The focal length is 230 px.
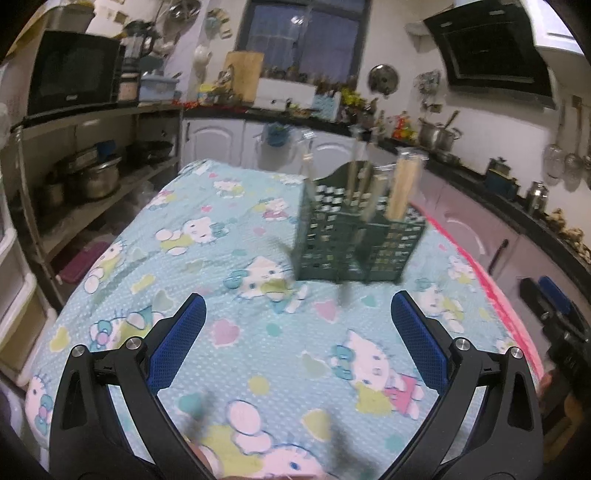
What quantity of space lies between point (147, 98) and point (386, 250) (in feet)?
4.112

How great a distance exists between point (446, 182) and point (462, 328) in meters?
0.638

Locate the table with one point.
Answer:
(221, 258)

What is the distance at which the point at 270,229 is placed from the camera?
41.2cm

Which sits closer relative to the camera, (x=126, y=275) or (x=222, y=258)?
(x=126, y=275)

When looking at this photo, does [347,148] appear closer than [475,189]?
No

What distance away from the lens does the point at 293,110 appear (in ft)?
5.258

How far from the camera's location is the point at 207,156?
4.491 ft

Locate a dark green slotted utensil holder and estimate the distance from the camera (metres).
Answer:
(360, 236), 0.286 metres

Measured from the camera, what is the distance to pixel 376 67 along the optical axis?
1.509m

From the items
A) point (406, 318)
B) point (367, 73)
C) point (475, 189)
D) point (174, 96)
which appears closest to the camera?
point (406, 318)

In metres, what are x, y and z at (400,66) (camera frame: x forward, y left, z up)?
(1.511, -0.975, 1.566)

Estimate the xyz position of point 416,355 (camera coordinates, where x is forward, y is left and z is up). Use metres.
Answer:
(0.077, -0.052, -0.051)

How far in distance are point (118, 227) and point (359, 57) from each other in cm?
223.9

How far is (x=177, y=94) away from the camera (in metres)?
1.143

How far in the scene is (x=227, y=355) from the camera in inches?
7.51

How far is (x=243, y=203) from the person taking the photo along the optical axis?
486 mm

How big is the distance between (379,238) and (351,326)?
121 mm

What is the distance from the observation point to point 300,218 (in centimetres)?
31.5
